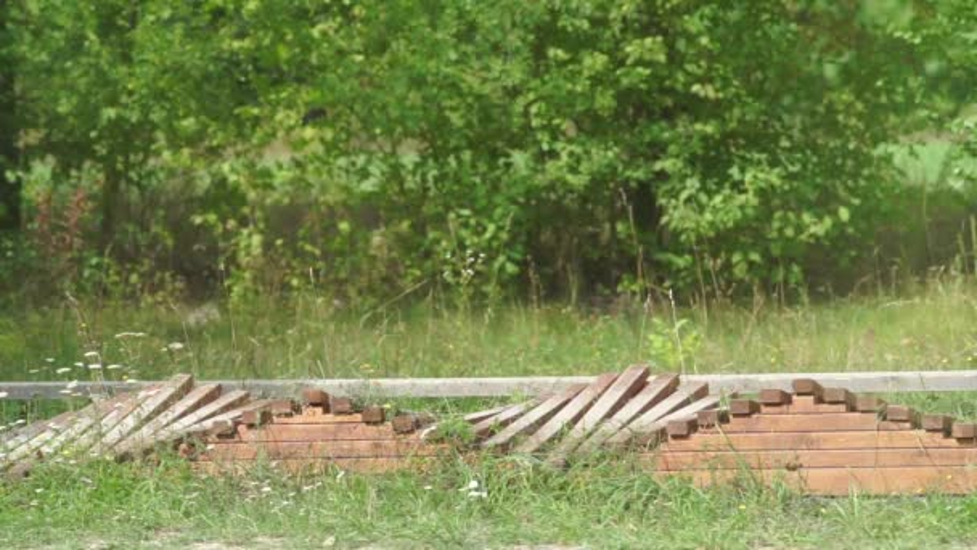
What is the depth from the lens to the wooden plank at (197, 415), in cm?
1612.5
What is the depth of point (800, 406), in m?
14.906
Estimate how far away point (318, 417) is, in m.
15.469
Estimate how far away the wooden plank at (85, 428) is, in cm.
1578.9
